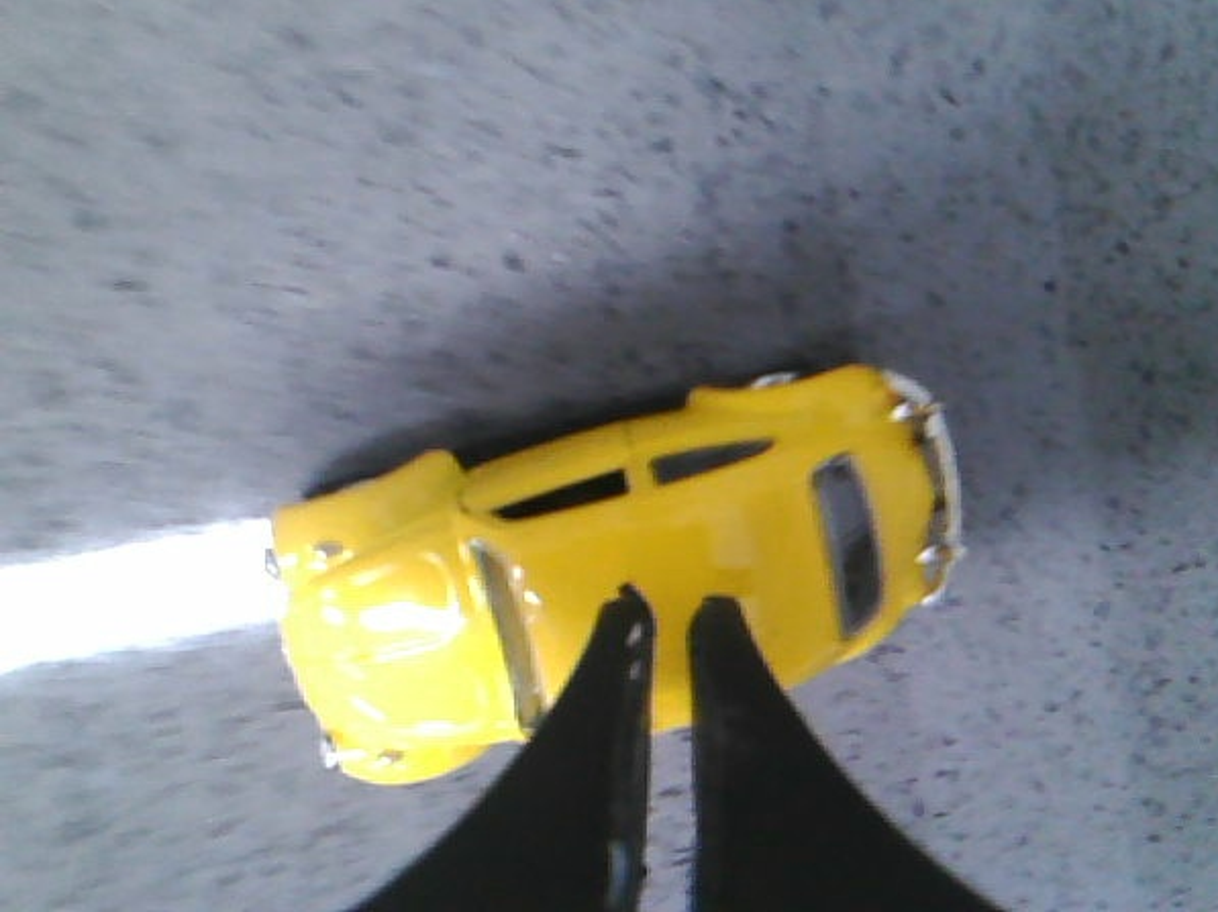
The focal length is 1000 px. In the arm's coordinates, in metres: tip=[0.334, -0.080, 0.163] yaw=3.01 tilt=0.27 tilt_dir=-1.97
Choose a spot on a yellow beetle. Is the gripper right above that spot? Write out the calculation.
Yellow beetle: pixel (445, 586)
Spot straight below the gripper: (638, 552)
Error right in the picture ≈ -0.029 m
Error up in the picture ≈ 0.005 m, after correcting for the viewing angle (in raw pixels, the point is below the landing spot)
Picture right, in the arm's axes = (cos(yaw), sin(yaw)) = (cos(3.01), sin(3.01)) = (-0.991, 0.131)
Picture up, in the arm's axes = (-sin(yaw), cos(yaw)) = (-0.131, -0.991)
Move = error right × picture right + error up × picture up = -0.029 × (-0.991, 0.131) + 0.005 × (-0.131, -0.991) = (0.028, -0.009) m
Goal = tip + move = (0.334, -0.080) + (0.028, -0.009) = (0.362, -0.089) m
Distance to move = √(0.028² + (-0.009)²) = 0.029 m
Lined up (within 0.02 m)? 0.029 ≥ 0.02, so no
